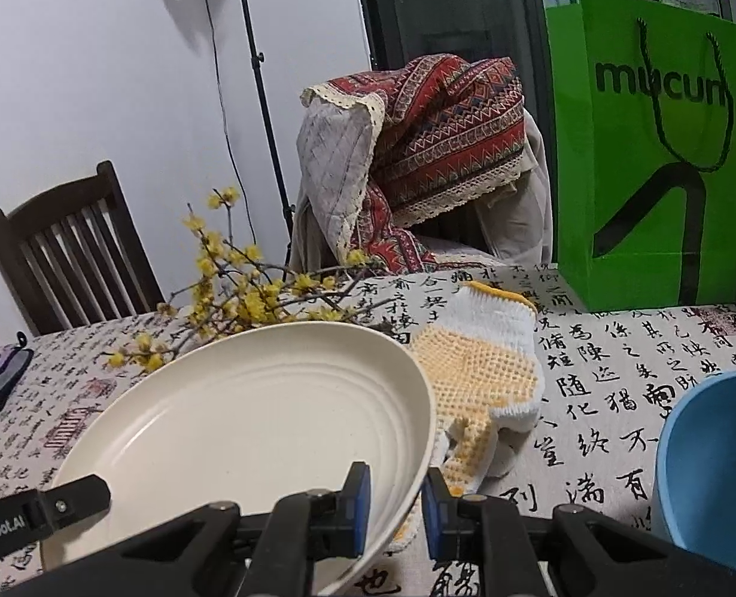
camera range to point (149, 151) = 118.4 centimetres
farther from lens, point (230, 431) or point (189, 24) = point (189, 24)
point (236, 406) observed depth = 21.2 centimetres
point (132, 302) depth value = 100.5 centimetres
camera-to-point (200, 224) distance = 42.9 centimetres
